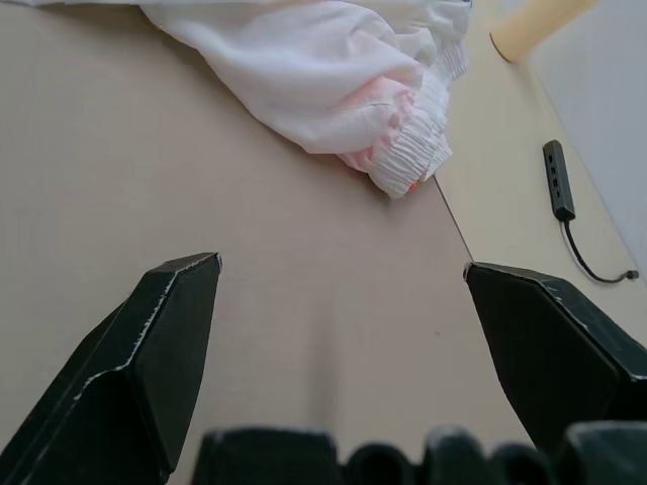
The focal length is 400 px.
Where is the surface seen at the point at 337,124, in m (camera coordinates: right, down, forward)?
(0.009, -0.059, 0.204)

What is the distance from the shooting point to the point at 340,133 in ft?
0.672

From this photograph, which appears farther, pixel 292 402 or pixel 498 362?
pixel 292 402

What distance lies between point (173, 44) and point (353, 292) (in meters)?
0.153

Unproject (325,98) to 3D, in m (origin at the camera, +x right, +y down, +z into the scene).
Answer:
(0.003, -0.071, 0.198)

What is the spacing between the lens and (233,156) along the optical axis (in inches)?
7.60

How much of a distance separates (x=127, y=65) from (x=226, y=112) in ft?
0.156

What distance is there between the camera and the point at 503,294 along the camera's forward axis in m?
0.083

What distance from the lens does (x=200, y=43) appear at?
0.583ft

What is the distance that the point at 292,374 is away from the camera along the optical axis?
0.171 metres

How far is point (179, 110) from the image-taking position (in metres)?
0.182

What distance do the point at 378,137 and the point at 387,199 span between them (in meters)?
0.058

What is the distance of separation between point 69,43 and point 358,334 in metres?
0.179

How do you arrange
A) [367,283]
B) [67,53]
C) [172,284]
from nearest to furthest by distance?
[172,284]
[67,53]
[367,283]

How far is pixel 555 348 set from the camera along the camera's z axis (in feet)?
0.222

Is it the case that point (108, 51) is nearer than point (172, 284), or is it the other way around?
point (172, 284)

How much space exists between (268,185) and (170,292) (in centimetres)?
13.8

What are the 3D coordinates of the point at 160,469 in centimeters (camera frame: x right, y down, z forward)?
(-2.6, 3.8, 6.5)

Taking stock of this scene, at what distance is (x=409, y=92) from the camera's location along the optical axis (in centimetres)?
21.6

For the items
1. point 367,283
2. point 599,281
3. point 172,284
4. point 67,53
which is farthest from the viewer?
point 599,281

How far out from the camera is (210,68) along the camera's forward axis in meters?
0.204

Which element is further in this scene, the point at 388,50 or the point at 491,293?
the point at 388,50

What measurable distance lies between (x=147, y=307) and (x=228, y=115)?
15.5 centimetres
